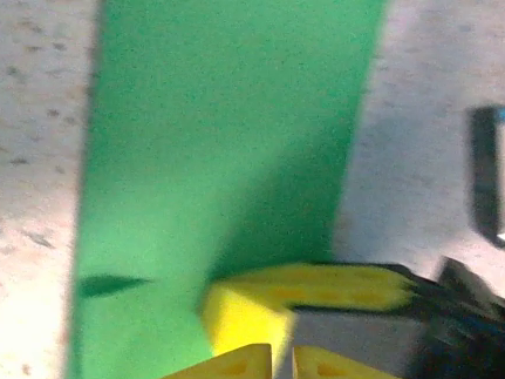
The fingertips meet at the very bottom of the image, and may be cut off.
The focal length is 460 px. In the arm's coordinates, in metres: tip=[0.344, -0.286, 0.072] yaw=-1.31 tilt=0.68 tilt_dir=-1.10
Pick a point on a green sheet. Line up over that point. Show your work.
Green sheet: at (237, 40)
Going straight down, the gripper lands at: (158, 260)
Error right in the picture ≈ 0.029 m
Error up in the picture ≈ 0.064 m
Picture right, in the arm's axes = (cos(yaw), sin(yaw)) = (cos(-1.31), sin(-1.31)) = (0.258, -0.966)
Picture up, in the arm's axes = (-sin(yaw), cos(yaw)) = (0.966, 0.258)
Move = error right × picture right + error up × picture up = 0.029 × (0.258, -0.966) + 0.064 × (0.966, 0.258) = (0.069, -0.012) m
Target = tip + move = (0.344, -0.286) + (0.069, -0.012) = (0.413, -0.298) m
Length of the move = √(0.069² + (-0.012)²) = 0.070 m
Already lined up (within 0.02 m)? 0.070 ≥ 0.02, so no
